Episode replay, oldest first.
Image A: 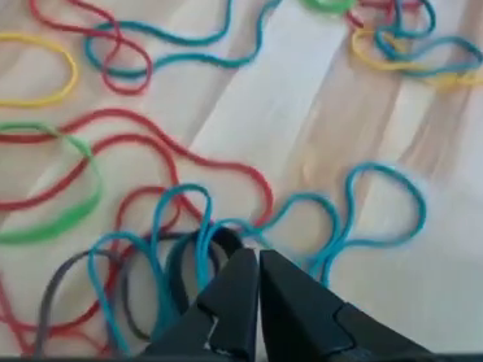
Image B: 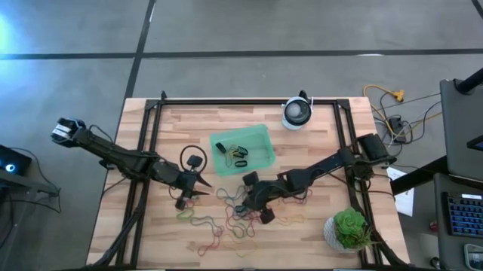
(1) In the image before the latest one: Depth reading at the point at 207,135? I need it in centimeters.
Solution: 20.2
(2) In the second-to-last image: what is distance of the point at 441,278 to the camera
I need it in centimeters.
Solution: 20.0
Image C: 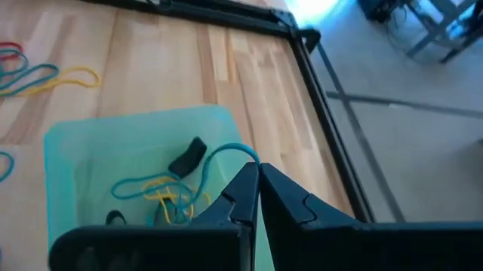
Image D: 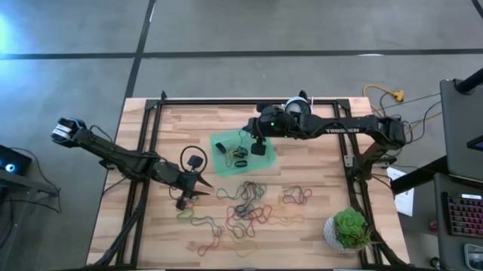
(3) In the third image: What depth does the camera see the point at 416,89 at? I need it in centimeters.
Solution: 240.0
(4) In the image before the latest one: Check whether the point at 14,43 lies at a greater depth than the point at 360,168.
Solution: No
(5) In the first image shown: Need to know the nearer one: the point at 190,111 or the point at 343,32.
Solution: point at 190,111
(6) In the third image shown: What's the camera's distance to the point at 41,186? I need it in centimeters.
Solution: 25.3
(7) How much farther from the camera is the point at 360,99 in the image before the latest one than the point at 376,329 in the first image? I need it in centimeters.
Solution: 196.0
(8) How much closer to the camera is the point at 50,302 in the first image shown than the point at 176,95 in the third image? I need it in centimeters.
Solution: 22.2
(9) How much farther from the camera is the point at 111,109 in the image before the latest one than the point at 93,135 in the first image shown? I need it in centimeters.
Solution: 13.8
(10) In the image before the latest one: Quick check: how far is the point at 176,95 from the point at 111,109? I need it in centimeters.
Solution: 9.3
